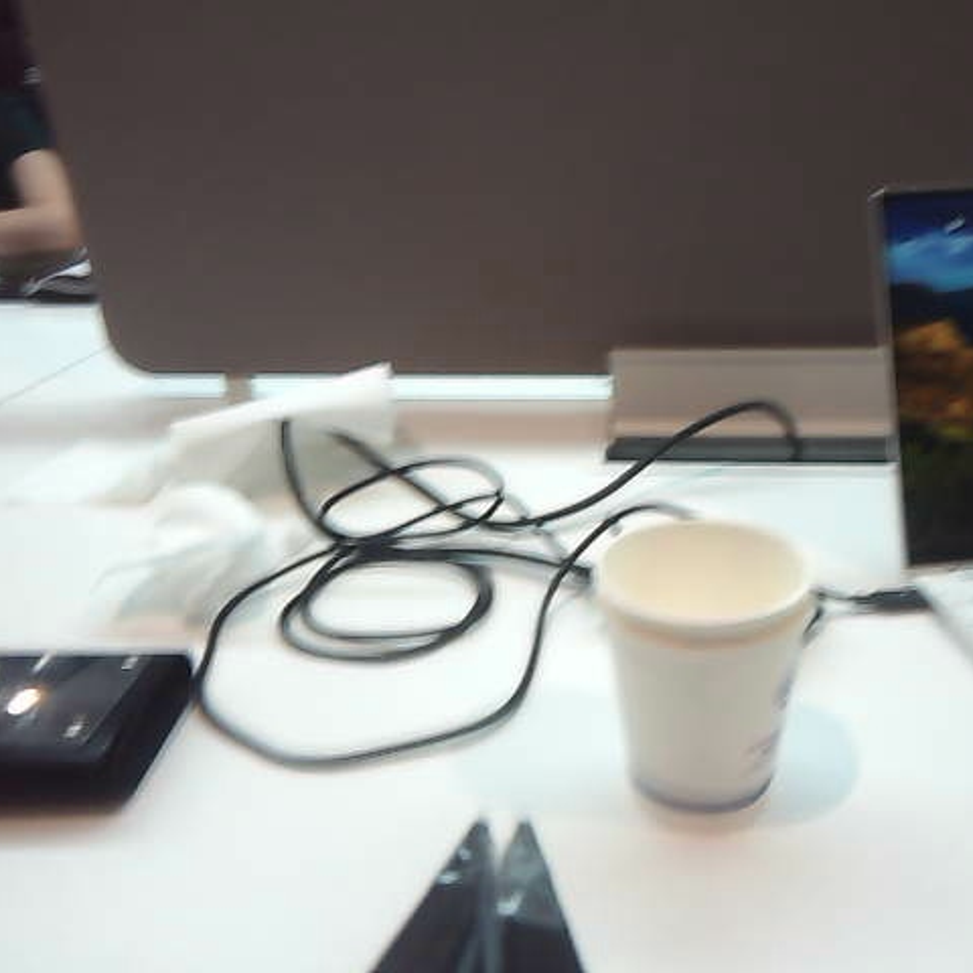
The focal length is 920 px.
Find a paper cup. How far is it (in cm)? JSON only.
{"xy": [706, 657], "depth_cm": 28.4}
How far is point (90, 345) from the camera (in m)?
0.936
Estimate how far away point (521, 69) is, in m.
0.643
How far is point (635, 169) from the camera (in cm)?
66.6
